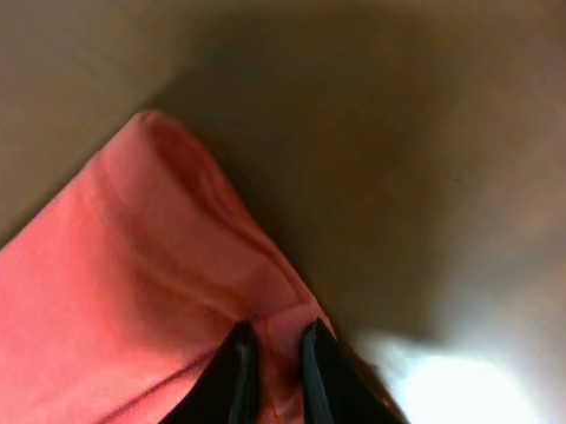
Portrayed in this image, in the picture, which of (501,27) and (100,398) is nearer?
(501,27)

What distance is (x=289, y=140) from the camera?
3.73 inches

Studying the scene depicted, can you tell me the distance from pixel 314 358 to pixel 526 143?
6.6 centimetres

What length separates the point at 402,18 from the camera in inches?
3.37

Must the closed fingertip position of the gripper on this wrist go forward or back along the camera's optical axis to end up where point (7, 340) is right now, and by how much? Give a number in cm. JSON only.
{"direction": "forward", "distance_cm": 2.1}

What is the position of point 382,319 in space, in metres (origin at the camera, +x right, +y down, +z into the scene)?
(0.025, 0.027, 0.097)

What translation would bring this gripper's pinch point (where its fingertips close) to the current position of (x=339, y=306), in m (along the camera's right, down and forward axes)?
(0.016, -0.010, 0.004)

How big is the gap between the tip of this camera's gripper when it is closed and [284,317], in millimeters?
9

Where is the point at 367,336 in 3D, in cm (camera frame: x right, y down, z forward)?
(2.2, 3.2, 9.9)

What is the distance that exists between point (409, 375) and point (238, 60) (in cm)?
9.0

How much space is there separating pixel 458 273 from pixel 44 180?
115mm

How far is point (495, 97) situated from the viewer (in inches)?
3.33

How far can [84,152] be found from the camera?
0.105m

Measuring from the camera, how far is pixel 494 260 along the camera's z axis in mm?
90

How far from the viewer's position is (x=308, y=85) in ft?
0.301

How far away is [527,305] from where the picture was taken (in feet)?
0.296

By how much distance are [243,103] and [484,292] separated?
0.243 feet

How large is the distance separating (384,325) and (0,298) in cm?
11.3

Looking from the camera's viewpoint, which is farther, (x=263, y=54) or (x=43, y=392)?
(x=43, y=392)

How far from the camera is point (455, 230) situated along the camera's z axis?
9.1 centimetres

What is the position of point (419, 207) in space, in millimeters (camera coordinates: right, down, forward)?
(32, -1, 91)

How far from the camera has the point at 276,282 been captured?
3.76 inches

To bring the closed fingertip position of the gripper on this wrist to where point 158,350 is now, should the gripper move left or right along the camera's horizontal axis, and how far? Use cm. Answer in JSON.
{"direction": "left", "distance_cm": 3.2}

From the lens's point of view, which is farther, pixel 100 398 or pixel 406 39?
pixel 100 398
